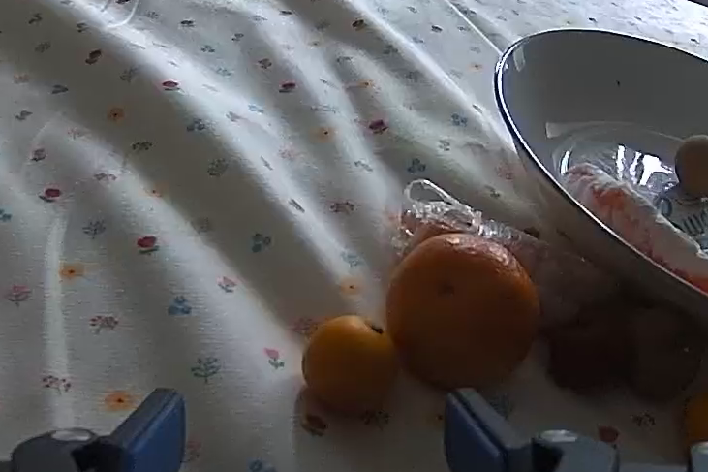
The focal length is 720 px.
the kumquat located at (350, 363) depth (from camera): 6.9 inches
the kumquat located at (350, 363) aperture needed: 1.0 inches
